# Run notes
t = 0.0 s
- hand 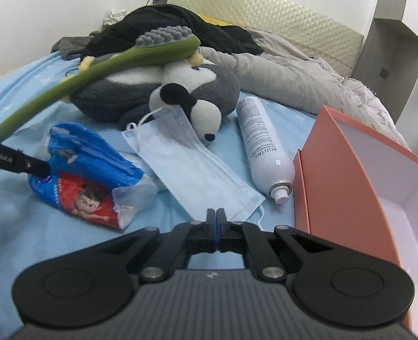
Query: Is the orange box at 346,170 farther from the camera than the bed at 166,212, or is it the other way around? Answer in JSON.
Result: {"answer": "bed"}
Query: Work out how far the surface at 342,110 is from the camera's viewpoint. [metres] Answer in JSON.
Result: {"answer_m": 0.483}
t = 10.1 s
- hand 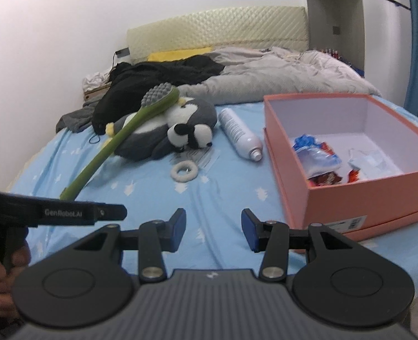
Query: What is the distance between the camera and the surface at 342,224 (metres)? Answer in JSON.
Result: {"answer_m": 0.210}
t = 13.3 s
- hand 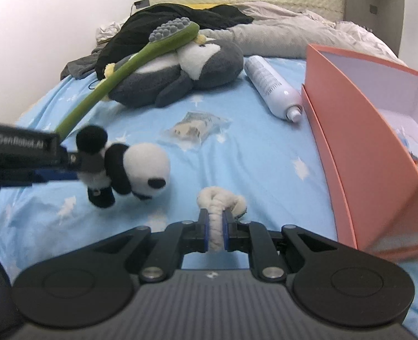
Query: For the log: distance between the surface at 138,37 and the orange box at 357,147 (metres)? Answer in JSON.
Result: {"answer_m": 0.646}
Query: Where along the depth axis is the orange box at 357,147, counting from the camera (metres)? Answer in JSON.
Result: {"answer_m": 0.147}
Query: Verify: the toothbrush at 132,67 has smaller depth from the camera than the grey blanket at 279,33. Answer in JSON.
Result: {"answer": true}
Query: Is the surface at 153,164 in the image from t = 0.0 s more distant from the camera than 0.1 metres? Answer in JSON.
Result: {"answer": true}
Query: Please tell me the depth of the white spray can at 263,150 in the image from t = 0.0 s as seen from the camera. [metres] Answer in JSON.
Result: {"answer_m": 0.265}
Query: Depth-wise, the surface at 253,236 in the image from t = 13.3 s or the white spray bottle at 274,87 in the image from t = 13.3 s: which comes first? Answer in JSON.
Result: {"answer": "surface at 253,236 in the image from t = 13.3 s"}
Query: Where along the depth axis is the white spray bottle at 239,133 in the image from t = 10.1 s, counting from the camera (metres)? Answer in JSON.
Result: {"answer_m": 0.463}
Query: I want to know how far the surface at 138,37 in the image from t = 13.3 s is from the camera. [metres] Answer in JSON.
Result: {"answer_m": 0.519}
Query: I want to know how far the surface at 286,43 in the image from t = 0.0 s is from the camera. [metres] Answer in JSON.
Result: {"answer_m": 0.850}
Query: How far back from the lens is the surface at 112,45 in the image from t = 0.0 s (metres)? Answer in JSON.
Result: {"answer_m": 0.453}
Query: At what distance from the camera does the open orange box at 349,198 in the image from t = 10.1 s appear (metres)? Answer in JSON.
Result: {"answer_m": 0.185}
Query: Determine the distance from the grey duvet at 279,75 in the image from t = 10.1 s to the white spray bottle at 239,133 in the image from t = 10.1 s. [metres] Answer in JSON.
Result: {"answer_m": 0.404}
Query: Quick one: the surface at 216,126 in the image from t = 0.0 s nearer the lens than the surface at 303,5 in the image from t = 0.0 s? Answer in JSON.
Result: {"answer": true}
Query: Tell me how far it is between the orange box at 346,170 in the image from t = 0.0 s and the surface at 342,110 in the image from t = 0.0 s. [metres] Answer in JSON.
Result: {"answer_m": 0.446}
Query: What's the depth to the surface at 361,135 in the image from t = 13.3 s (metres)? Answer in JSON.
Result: {"answer_m": 0.137}
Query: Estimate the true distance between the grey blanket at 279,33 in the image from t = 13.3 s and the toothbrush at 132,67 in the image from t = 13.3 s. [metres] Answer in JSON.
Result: {"answer_m": 0.449}
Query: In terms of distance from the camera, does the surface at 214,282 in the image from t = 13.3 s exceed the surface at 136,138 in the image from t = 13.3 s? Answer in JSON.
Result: {"answer": false}
